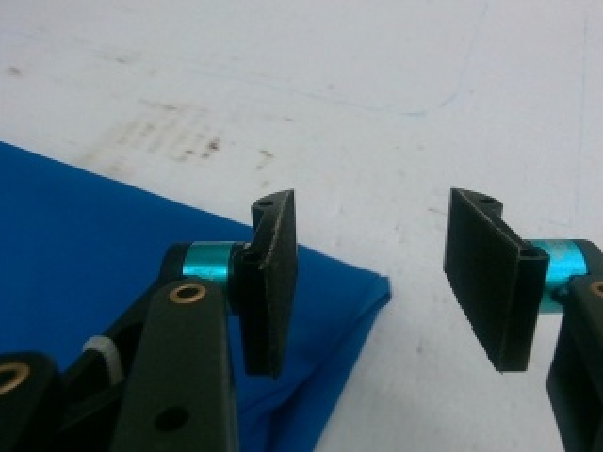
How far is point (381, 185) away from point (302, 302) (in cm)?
7.6

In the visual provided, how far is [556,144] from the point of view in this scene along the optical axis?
212mm

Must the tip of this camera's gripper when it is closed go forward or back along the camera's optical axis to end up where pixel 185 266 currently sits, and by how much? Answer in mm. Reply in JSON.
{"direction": "back", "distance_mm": 26}

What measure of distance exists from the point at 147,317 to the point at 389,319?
0.381ft

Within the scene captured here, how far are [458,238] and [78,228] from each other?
0.179m

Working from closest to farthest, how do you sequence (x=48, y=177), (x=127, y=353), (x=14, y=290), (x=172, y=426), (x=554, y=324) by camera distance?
(x=172, y=426) → (x=127, y=353) → (x=554, y=324) → (x=14, y=290) → (x=48, y=177)

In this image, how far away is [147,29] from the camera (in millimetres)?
324

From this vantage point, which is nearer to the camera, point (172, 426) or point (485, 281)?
point (172, 426)

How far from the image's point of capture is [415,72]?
0.855 feet

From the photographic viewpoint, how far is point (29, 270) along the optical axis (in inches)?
7.66

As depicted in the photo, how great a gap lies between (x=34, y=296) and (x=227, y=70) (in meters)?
0.178

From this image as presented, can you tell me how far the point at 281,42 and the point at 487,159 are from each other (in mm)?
172

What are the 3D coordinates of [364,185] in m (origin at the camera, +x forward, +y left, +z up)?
(0.207, -0.033, 0.021)

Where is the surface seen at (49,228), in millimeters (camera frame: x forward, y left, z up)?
(208, 122, -1)

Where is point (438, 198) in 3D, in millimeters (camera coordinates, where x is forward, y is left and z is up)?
(198, -68, 14)

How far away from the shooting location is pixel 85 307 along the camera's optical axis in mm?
180

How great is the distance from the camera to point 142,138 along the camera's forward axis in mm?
245

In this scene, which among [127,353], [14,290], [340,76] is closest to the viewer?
[127,353]

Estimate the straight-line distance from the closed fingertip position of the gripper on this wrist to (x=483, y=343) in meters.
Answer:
0.038

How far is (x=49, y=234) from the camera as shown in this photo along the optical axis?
8.10 inches

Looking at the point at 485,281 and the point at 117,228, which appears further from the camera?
the point at 117,228

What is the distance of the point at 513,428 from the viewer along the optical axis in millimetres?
136

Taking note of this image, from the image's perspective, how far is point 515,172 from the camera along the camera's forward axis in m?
0.203

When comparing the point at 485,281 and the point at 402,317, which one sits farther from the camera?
the point at 402,317

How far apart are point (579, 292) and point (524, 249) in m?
0.012

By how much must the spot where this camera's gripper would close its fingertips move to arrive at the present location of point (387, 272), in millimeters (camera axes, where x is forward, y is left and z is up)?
(66, -21, -14)

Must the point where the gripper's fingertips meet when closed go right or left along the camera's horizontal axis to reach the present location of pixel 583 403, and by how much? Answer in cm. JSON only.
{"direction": "right", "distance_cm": 3.0}
